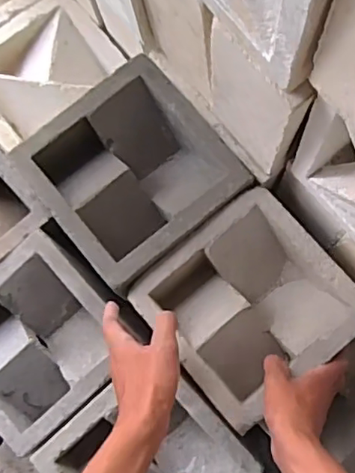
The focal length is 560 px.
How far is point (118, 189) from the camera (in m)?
0.618
